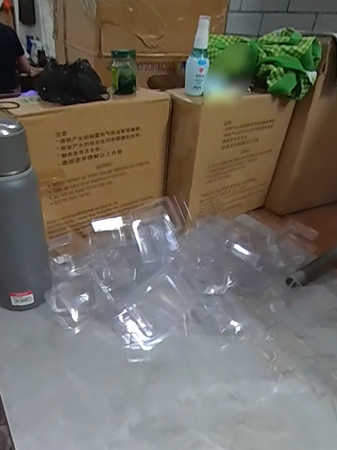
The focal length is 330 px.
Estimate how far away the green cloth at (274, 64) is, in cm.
64.5
